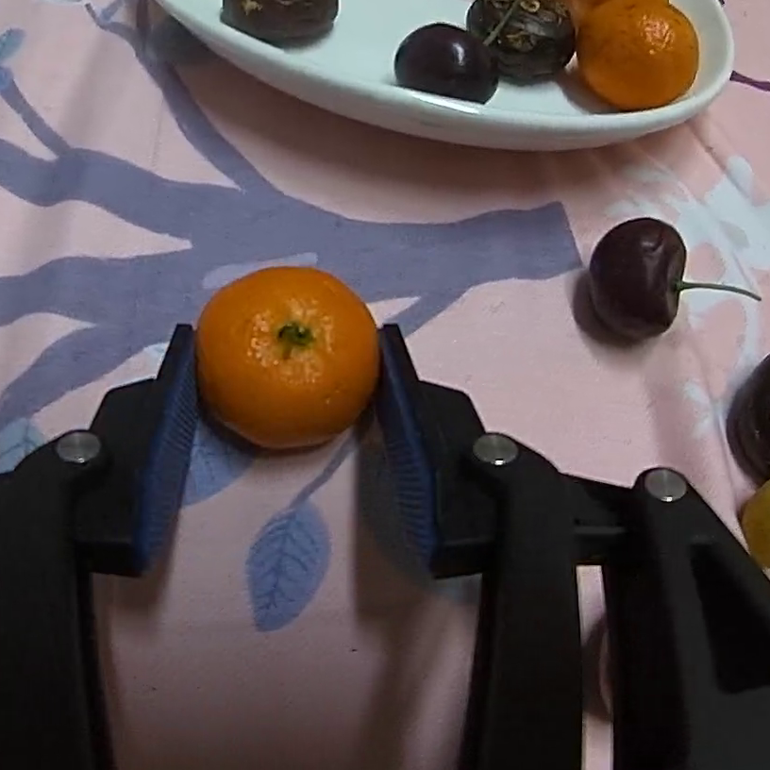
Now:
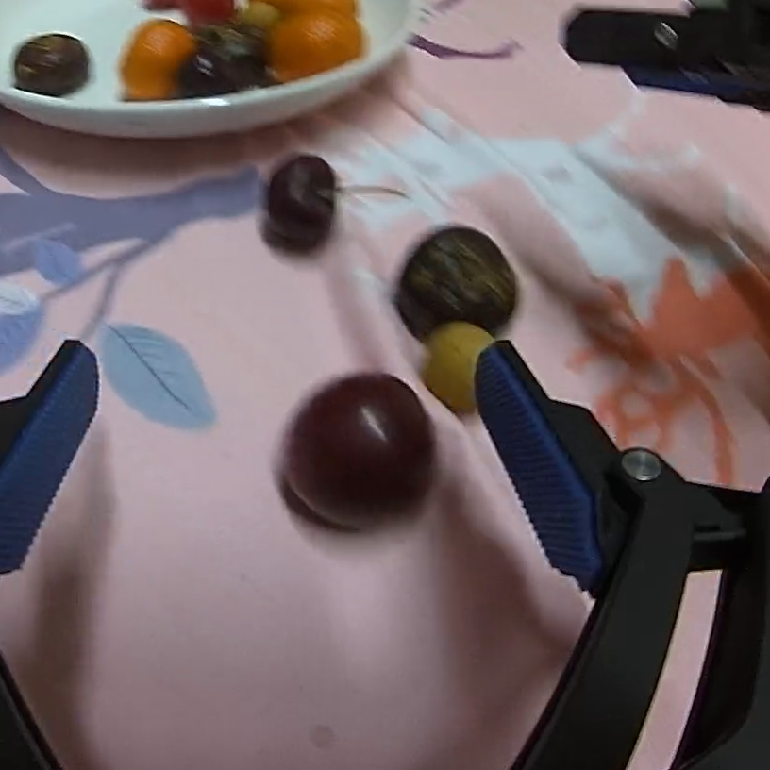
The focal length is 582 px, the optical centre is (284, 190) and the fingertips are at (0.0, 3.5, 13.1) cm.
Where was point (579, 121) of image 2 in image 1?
out of view
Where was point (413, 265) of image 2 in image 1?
out of view
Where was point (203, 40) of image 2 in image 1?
[497, 9]
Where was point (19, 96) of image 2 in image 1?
[236, 41]
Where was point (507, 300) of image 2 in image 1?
out of view
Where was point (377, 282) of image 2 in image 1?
[707, 400]
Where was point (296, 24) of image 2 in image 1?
[618, 13]
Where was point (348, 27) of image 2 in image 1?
[683, 34]
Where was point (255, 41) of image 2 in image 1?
[559, 22]
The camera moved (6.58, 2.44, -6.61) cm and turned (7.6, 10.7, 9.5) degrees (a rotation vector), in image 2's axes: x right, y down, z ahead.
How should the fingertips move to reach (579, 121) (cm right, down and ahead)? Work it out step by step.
Match in image 1: out of view, so can't triangulate
Depth ~ 28.0 cm
Right of the camera ~ 15.8 cm
Down from the camera ~ -3.7 cm
From the fingertips = (right, down, depth) - fingertips = (15.8, -3.7, 28.0) - (0.0, 3.5, 13.1) = (15.8, -7.2, 14.9) cm
Is that point where the fingertips would close? no
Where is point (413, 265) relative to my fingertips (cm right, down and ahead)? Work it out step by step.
Match in image 1: out of view, so can't triangulate
Depth ~ 18.3 cm
Right of the camera = (x - centre x) * depth / focal length = (413 - 284) * 18.3 / 582 = 4.1 cm
Down from the camera = (y - centre y) * depth / focal length = (265 - 190) * 18.3 / 582 = 2.4 cm
From the fingertips = (right, down, depth) - fingertips = (4.1, 2.4, 18.3) - (0.0, 3.5, 13.1) = (4.1, -1.1, 5.2) cm
Is that point where the fingertips would close? no
